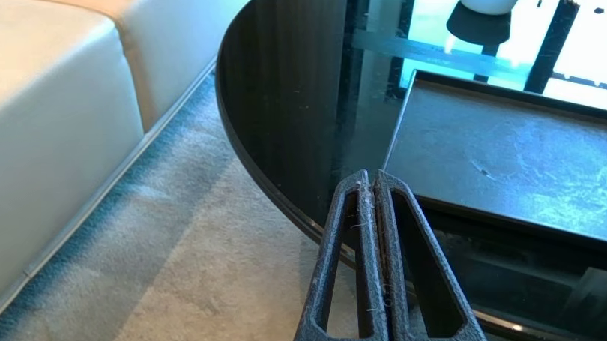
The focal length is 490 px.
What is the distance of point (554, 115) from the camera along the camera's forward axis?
2.043ft

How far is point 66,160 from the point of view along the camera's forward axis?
0.820 meters

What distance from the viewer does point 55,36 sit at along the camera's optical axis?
0.803 meters

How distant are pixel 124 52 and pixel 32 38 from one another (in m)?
0.162

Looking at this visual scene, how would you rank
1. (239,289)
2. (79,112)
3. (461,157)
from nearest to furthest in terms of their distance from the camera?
(461,157), (79,112), (239,289)

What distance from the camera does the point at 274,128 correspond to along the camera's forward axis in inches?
23.35

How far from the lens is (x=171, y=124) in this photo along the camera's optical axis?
1.313 metres

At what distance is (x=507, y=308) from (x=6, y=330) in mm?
865

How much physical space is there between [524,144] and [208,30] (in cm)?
83.4

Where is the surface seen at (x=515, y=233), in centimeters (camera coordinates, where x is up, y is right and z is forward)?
(-6.4, 21.5, 48.1)

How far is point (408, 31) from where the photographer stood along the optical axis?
796 mm

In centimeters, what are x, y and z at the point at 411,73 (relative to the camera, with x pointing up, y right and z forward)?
(13.8, 15.5, 70.5)

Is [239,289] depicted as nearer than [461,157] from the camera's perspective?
No

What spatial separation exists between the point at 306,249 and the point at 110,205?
456 mm

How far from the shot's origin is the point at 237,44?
2.397ft

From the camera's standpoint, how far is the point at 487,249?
18.19 inches

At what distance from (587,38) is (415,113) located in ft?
1.315

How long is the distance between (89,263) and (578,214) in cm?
88.3

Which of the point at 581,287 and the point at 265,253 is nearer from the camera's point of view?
the point at 581,287

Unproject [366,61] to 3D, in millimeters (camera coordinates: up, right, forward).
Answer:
(156, 91, 720)

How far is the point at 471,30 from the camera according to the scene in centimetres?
81.1

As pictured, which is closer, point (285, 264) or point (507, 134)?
point (507, 134)

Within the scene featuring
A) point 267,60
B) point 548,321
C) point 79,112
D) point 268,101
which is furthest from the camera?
point 79,112
